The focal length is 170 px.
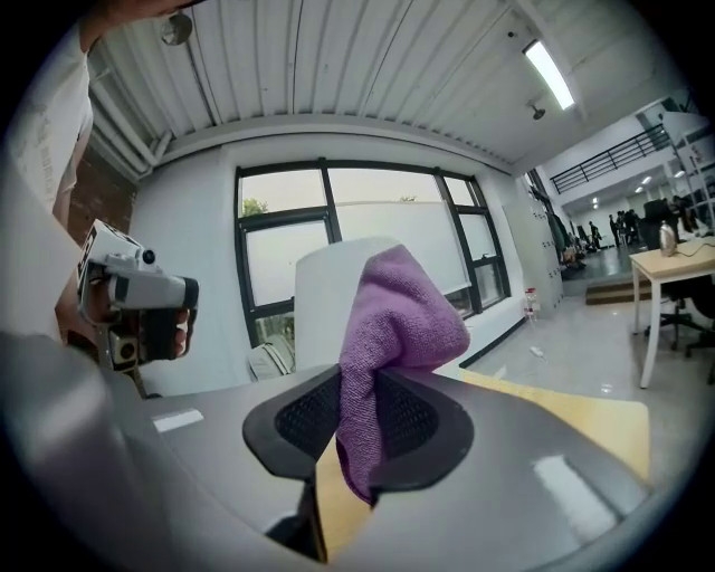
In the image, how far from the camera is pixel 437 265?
76.28 inches

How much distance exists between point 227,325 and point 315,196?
1451 millimetres

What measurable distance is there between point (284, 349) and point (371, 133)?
2.372 m

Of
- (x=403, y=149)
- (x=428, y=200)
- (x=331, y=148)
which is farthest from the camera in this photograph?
(x=428, y=200)

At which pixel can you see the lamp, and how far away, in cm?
(325,296), 14.4 cm

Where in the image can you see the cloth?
(397,325)

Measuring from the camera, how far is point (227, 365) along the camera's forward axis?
3.130ft

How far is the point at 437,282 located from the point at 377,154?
1.698 m

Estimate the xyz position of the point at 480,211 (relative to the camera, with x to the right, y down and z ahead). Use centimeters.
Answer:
(192.5, -113.0, 224.3)

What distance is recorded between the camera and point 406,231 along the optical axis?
186.4 cm

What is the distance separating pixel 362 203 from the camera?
5.753 ft

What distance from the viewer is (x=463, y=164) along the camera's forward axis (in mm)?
2069

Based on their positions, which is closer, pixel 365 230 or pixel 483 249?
pixel 365 230

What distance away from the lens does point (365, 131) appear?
1.445m

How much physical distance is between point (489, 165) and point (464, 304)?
2.552m

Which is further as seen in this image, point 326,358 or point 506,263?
point 506,263

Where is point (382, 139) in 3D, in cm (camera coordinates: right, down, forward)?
(25.2, -163.1, 157.0)

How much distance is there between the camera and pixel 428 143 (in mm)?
1709

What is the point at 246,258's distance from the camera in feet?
4.377
